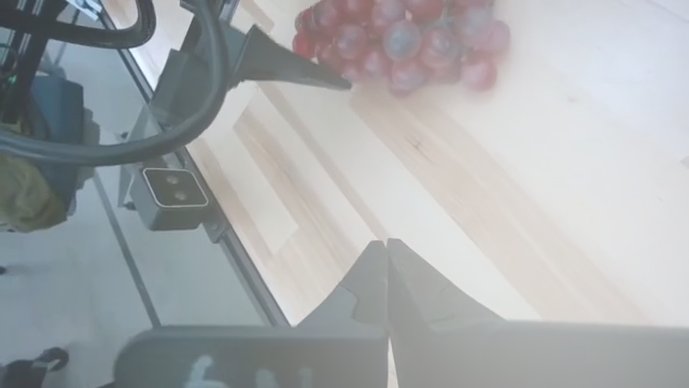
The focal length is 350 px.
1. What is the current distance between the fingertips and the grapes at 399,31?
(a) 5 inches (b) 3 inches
a
